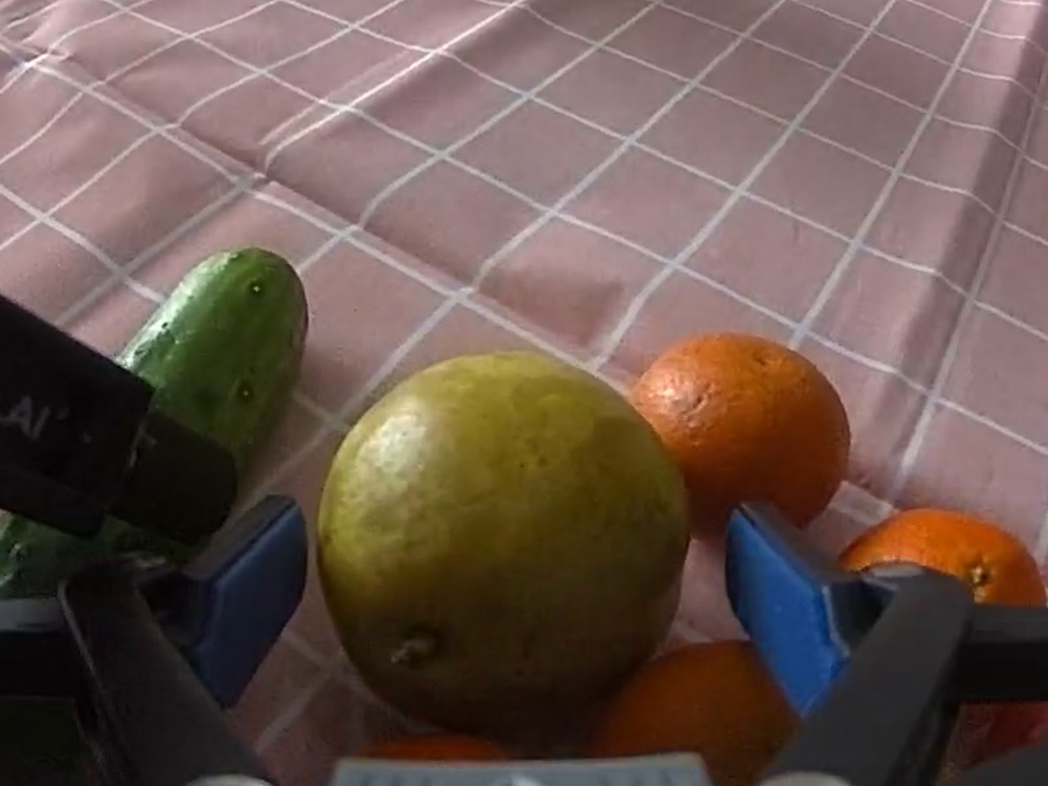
[request] To crop this photo so the yellow fruit near (x=501, y=528) is cut out but the cucumber stays in, which side should be trimmed: left or right?
[reply] Right.
[request] If the cucumber had been mistakenly moved to exactly where the yellow fruit near (x=501, y=528) is, which way would it need to go back in the image, left or right?
[reply] Left.
